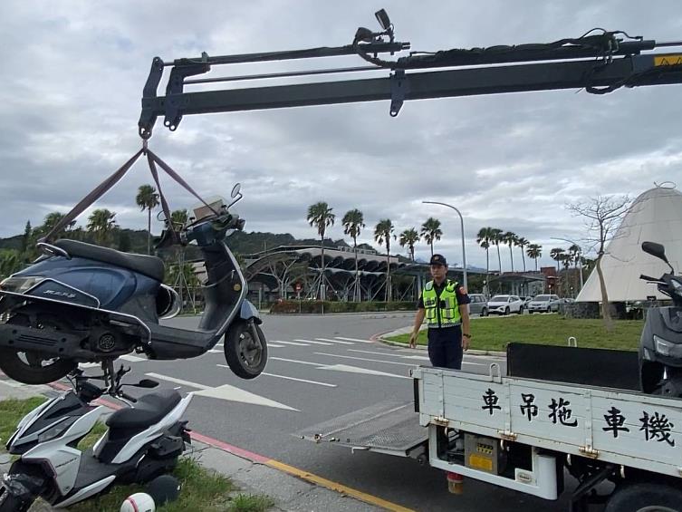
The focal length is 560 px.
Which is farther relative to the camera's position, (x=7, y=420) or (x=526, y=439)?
(x=7, y=420)

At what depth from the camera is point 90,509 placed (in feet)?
13.3

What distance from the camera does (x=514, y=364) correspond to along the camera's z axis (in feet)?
18.7

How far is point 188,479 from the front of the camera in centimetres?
459

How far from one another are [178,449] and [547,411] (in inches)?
105

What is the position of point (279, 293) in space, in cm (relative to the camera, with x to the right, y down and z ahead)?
(-789, 475, 7120)

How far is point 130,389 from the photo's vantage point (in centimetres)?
912

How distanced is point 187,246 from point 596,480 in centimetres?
339

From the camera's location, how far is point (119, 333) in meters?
3.53

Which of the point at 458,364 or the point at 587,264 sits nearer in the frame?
the point at 458,364

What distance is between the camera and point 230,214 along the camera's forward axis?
4.33 m

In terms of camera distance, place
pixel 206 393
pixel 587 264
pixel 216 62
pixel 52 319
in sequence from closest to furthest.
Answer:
pixel 52 319 < pixel 216 62 < pixel 206 393 < pixel 587 264

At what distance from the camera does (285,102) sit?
17.5 feet

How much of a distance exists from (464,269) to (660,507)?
29008 mm

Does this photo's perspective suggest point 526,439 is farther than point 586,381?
No

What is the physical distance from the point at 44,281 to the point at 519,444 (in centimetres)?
333

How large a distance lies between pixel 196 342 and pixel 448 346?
3.39 m

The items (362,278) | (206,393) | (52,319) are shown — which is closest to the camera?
(52,319)

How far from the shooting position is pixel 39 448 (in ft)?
11.2

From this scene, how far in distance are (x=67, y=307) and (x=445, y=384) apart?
2685 millimetres

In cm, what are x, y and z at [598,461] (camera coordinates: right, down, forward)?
(165, 132, 360)

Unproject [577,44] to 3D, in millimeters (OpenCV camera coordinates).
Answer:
(2142, -1913, 5089)

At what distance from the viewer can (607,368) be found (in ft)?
17.2
